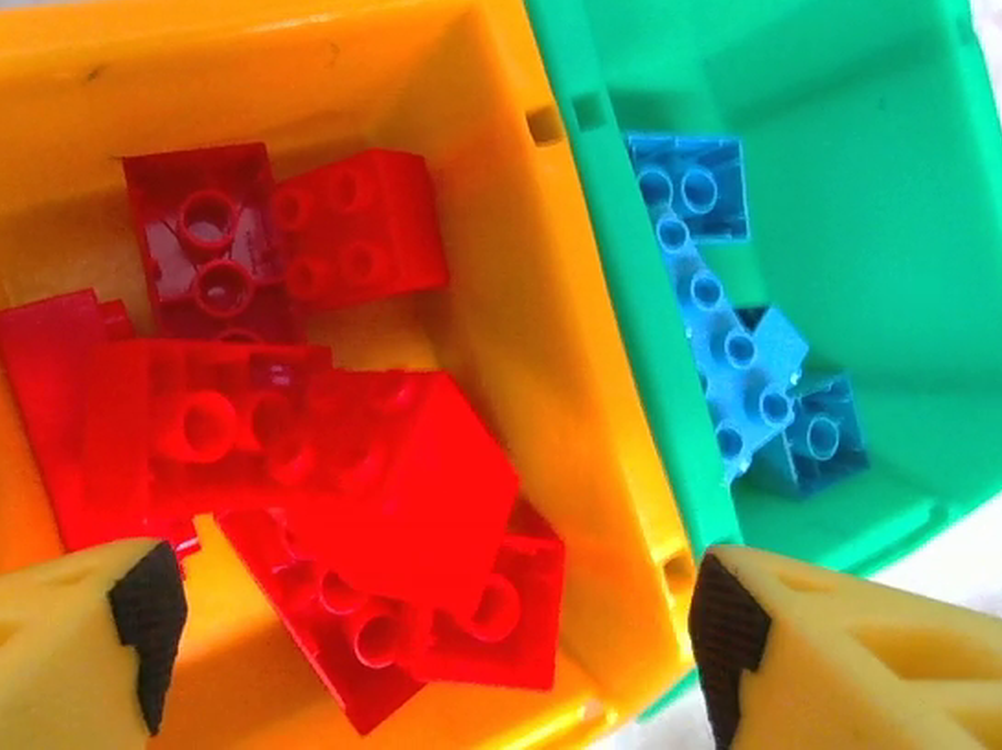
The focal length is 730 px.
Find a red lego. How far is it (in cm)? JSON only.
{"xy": [357, 217], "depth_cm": 16.4}
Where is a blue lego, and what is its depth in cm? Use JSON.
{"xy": [819, 451], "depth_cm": 22.1}
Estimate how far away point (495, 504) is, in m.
0.150
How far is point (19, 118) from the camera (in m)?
0.120
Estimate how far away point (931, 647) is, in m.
0.070
